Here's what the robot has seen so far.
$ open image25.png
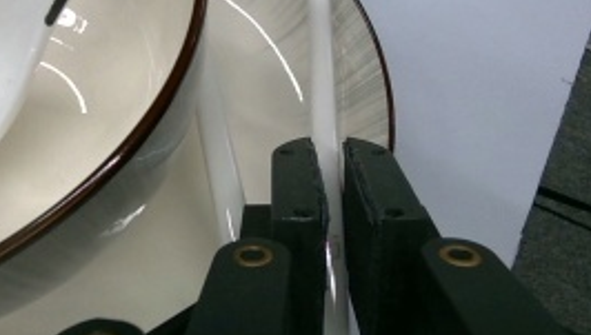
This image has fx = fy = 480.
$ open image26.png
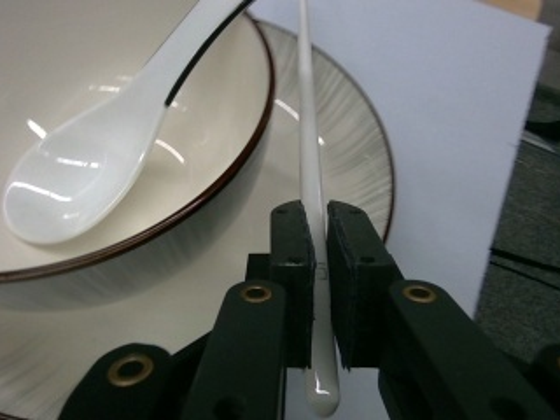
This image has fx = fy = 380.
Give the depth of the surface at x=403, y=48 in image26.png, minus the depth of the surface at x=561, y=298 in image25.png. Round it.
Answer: -0.59 m
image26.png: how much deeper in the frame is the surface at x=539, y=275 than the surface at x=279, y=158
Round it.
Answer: ~0.69 m
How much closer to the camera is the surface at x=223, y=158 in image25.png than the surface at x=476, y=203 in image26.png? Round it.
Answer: 0.03 m
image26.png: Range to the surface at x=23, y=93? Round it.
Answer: ~0.13 m
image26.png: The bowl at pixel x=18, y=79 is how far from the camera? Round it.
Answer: ~0.13 m
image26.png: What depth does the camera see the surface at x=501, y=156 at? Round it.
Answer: ~0.19 m
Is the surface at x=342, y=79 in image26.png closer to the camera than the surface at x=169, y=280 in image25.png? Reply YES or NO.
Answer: NO
